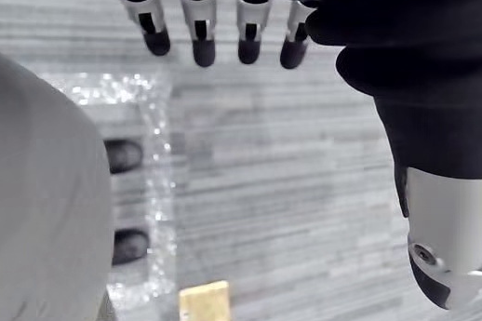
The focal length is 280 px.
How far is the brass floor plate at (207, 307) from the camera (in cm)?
65.7
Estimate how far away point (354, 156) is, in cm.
76.3
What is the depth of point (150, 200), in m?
0.60
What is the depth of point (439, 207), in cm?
7.0
